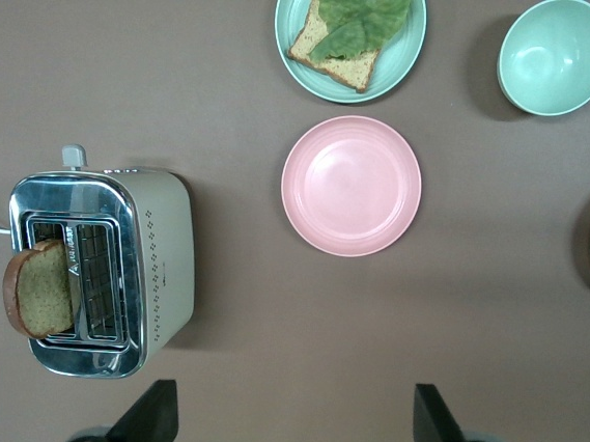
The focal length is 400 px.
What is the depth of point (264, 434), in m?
0.690
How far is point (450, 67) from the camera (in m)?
0.547
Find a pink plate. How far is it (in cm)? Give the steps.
Position in the image: (350, 186)
Edge pixels: (351, 115), (351, 256)
Size in the image = 256 − 115 = 141 px
Physical size ≈ 20.1 cm
Distance from the camera = focal length × physical size ÷ size in the image = 400 × 20.1 ÷ 141 = 57.0 cm
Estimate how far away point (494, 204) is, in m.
0.581
